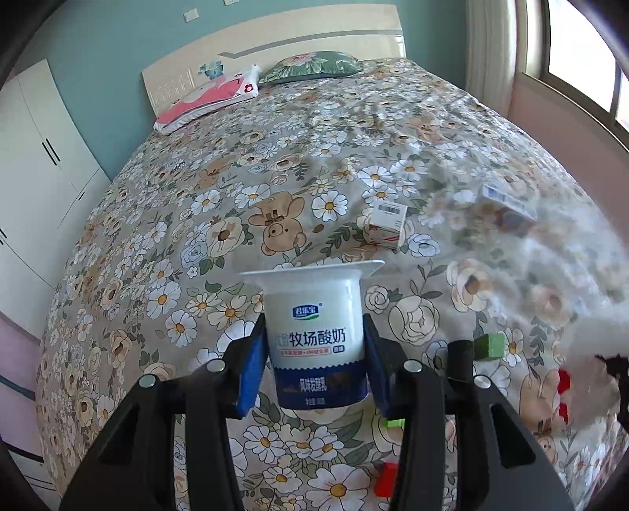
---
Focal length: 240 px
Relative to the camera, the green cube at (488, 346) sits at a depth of 213 mm.
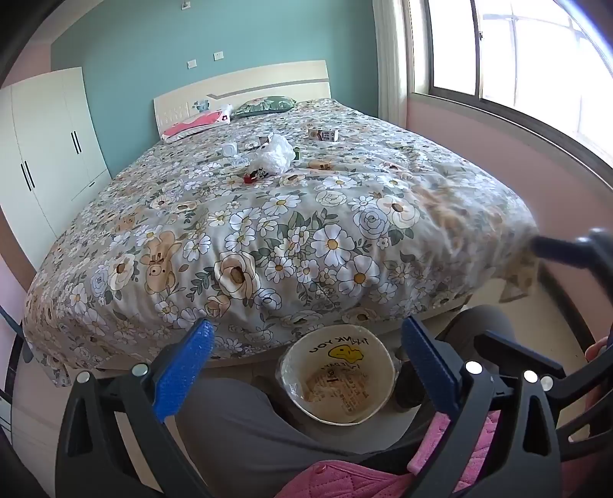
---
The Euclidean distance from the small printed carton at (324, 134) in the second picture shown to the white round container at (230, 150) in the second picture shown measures 383 mm.
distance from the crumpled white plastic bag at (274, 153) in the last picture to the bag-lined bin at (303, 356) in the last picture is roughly 540 mm
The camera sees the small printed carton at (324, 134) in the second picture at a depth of 873 mm.
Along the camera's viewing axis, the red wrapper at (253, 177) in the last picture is 608 mm out.
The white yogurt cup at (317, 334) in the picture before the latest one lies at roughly 92 mm from the camera.
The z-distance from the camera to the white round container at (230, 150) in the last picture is 821 mm.
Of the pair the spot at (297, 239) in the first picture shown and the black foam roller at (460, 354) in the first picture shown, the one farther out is the spot at (297, 239) in the first picture shown.
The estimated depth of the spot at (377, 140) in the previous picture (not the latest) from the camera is 542 mm.
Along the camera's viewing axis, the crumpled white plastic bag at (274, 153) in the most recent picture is 580 mm out.
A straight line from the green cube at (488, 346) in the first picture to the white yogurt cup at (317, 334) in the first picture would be 241 mm long.
